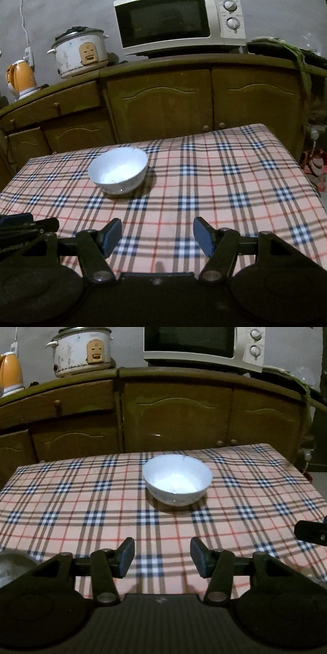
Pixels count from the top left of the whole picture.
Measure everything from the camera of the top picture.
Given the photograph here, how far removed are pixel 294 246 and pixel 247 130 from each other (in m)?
0.422

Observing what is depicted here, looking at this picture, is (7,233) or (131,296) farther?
(7,233)

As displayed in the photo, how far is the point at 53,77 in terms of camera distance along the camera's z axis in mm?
1053

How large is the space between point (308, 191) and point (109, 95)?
2.185 ft

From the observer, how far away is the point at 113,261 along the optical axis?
10.11 inches

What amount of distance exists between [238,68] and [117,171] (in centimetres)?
48.5

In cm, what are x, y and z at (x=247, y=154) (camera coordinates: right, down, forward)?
(21.7, -2.6, 44.9)

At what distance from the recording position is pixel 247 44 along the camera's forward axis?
0.665 m

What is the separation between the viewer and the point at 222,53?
503 mm

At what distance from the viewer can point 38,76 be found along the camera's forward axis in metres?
1.047

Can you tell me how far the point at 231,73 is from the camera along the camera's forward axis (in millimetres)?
530

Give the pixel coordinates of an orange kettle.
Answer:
[21,78]

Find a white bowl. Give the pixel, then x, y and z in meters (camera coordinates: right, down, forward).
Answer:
[118, 173], at (-0.101, 0.022, 0.418)

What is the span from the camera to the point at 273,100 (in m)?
0.547

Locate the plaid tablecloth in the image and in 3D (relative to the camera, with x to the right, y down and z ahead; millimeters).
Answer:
(244, 190), at (161, 53, 348)

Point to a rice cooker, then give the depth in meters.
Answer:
(80, 53), 0.680 meters

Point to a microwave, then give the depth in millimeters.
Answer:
[178,24], 522 millimeters

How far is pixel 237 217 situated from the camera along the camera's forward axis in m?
0.301

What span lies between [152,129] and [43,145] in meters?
0.552

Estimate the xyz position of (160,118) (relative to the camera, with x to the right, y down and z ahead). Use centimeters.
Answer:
(-1.0, -15.9, 65.5)

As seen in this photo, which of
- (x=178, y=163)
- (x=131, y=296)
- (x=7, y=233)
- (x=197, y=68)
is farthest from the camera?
(x=197, y=68)

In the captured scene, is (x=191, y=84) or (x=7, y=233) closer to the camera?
(x=7, y=233)
